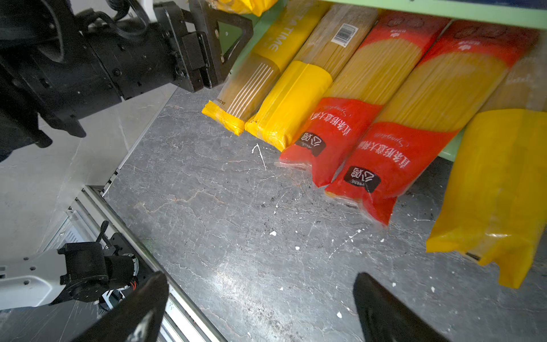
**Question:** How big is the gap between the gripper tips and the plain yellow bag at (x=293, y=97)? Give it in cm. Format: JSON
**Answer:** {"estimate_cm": 23.8}

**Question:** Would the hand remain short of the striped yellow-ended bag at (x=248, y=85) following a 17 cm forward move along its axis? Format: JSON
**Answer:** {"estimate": true}

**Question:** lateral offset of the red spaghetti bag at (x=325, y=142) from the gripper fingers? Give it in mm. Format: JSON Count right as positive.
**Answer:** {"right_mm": 72}

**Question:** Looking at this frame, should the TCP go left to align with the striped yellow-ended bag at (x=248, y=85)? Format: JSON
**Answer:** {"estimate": true}

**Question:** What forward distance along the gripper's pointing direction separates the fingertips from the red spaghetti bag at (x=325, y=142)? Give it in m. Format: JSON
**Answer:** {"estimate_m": 0.157}

